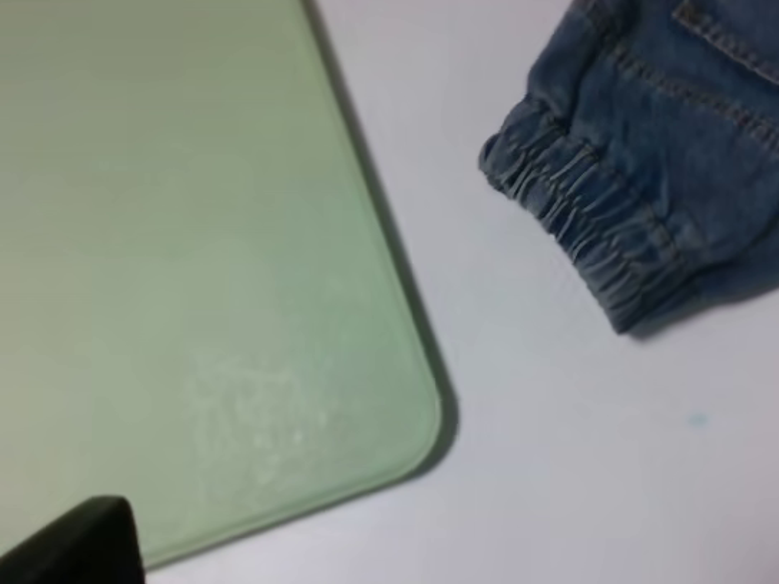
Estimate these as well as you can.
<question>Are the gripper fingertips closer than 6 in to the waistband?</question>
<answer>no</answer>
